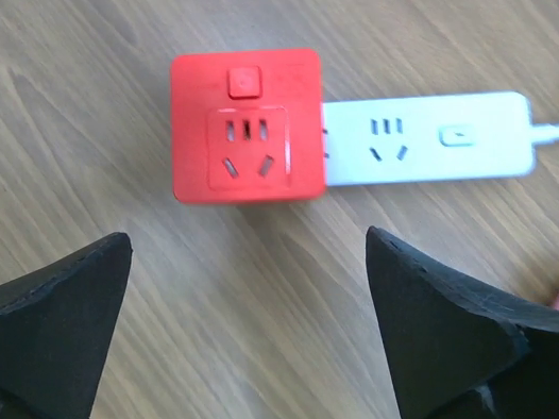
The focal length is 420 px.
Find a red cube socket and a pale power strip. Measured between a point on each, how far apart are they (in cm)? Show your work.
Red cube socket: at (244, 124), depth ≈ 16.2 cm
Pale power strip: at (430, 138), depth ≈ 21.6 cm
Offset across the image ≈ 9.4 cm
Depth offset = 21.6 − 16.2 = 5.4 cm
Straight-line distance = √(offset across the image² + depth offset²) = √(9.4² + 5.4²) = 10.8 cm
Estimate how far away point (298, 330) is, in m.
0.24
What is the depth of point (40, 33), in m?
0.26
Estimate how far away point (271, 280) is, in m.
0.24
